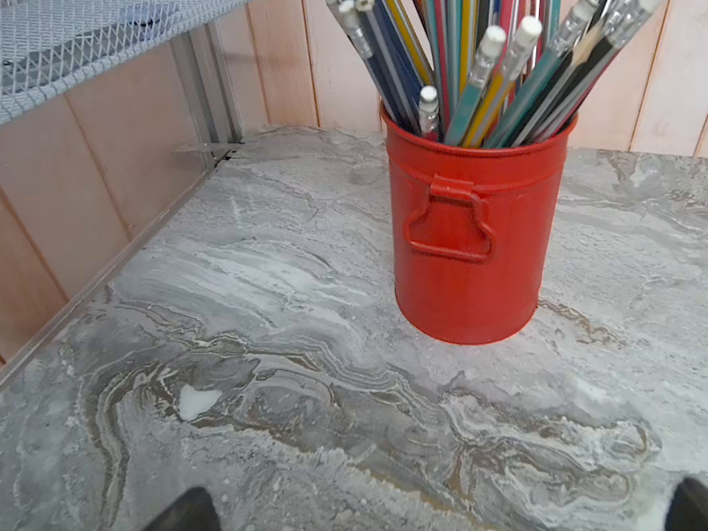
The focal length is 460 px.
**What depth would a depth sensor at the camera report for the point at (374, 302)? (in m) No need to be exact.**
0.29 metres.

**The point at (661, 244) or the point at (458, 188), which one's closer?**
The point at (458, 188).

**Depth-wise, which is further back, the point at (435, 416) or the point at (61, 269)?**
The point at (61, 269).

